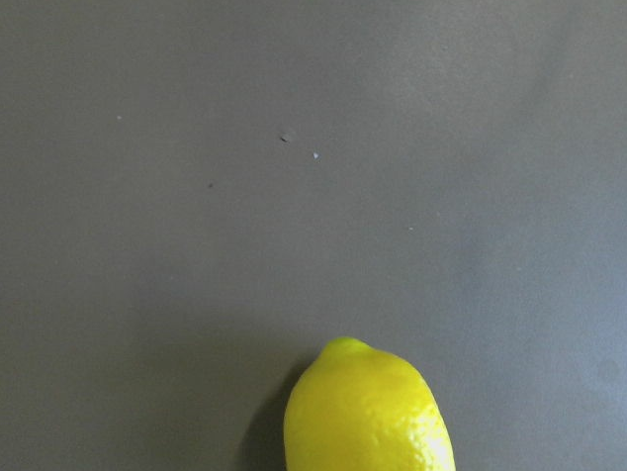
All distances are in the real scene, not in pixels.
Measured point to point, the point at 358,255 and the point at 457,119 are 7.8 cm apart.
Looking at the point at 159,13 and the point at 285,431, the camera sits closer to the point at 285,431.
Relative to the camera, the point at 348,96 sits at a depth of 20.4 cm.
The camera is separated from the point at 457,119 by 21.0 cm.
The real-world distance between the point at 159,13 and the point at 285,431 is approximately 17.6 cm.
In camera coordinates, the point at 123,47 has a depth of 19.3 cm.
The actual distance between the point at 348,96 and the point at 354,86 is close to 0.5 cm.
